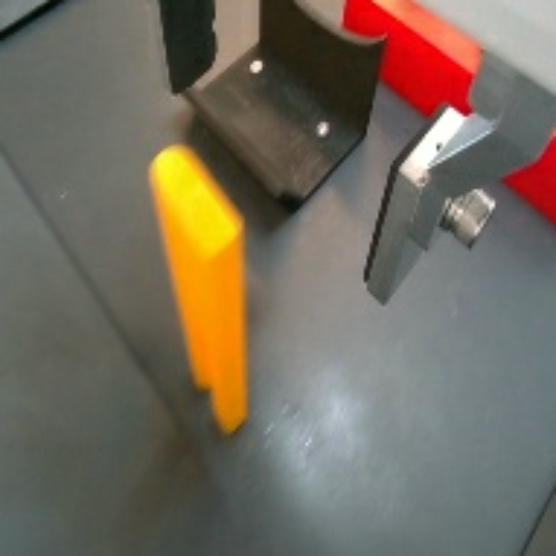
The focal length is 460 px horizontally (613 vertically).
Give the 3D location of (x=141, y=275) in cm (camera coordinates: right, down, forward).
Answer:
(-9.7, -0.2, 31.7)

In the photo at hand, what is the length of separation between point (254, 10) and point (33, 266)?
0.278 m

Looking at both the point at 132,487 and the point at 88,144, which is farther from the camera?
the point at 88,144

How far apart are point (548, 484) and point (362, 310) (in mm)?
130

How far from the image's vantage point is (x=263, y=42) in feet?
1.302

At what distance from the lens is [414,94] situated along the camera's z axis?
0.380 meters

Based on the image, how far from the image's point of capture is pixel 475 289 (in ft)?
1.058

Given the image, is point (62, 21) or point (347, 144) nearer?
point (347, 144)

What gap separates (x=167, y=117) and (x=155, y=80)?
3.8 centimetres

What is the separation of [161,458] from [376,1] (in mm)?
305

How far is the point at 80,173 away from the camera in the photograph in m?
0.349

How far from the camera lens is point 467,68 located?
0.336 meters

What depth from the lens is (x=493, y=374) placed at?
30.0 centimetres

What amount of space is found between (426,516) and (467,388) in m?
0.067

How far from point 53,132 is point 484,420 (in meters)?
0.358

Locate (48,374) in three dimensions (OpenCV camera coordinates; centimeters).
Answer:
(-12.0, 3.8, 23.3)

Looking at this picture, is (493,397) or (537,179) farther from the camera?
(537,179)

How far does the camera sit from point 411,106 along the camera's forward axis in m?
0.387

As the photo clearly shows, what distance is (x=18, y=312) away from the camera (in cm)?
24.8

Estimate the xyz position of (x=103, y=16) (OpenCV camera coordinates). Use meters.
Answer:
(-0.169, -0.190, 0.420)

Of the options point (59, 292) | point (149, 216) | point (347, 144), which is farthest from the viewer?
point (347, 144)

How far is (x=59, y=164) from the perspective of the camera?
13.80 inches

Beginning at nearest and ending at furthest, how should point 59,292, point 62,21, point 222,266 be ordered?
point 222,266, point 59,292, point 62,21
